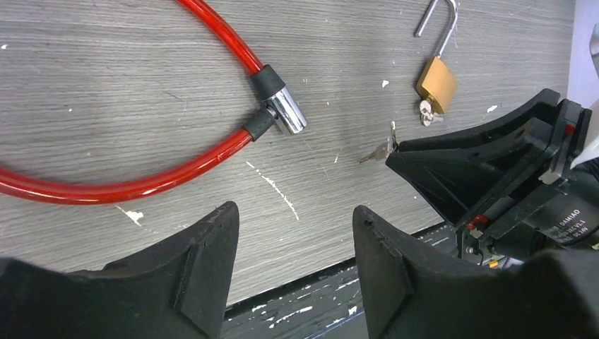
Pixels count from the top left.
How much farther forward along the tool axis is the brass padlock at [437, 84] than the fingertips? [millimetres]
About 231 mm, forward only.
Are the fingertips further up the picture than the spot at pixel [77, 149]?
No.
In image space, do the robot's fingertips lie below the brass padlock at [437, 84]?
Yes.
